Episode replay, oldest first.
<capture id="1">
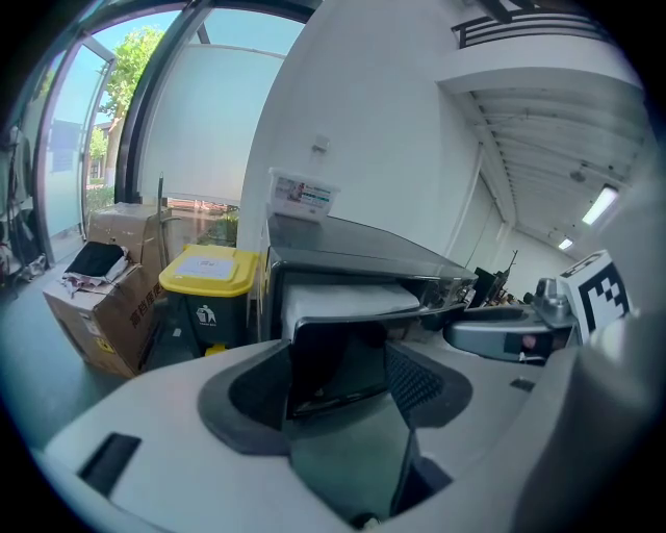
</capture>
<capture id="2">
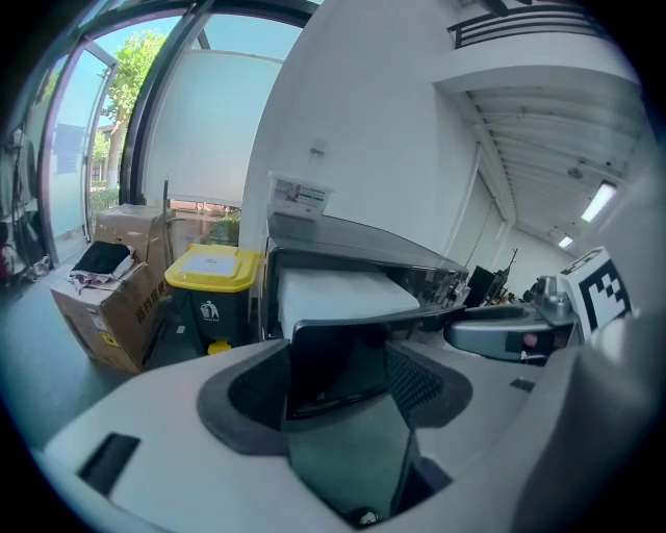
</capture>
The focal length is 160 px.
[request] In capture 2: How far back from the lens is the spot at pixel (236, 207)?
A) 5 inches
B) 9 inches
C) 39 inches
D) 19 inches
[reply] C)
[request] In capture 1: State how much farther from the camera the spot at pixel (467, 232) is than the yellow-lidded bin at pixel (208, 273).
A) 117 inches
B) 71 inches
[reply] B)
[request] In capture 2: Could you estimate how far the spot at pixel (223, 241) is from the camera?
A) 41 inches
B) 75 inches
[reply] A)
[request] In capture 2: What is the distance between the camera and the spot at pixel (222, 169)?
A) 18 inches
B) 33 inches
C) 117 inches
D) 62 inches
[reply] B)
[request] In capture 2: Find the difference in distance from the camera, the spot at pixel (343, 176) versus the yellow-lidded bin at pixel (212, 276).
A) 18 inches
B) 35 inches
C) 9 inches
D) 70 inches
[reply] A)
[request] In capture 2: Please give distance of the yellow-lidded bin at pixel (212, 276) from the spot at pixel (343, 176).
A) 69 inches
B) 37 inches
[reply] B)
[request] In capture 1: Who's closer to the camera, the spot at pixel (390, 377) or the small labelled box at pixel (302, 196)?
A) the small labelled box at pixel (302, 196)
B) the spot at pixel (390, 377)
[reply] B)
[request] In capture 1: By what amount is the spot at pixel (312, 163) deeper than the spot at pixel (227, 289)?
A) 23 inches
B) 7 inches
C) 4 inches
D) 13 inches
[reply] D)
